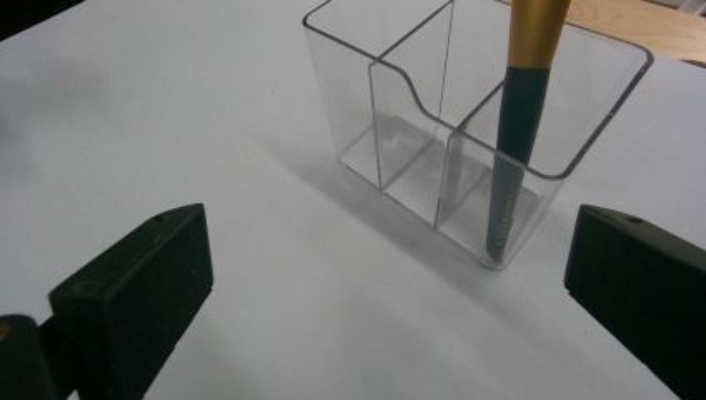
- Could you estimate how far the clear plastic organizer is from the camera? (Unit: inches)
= 5.5
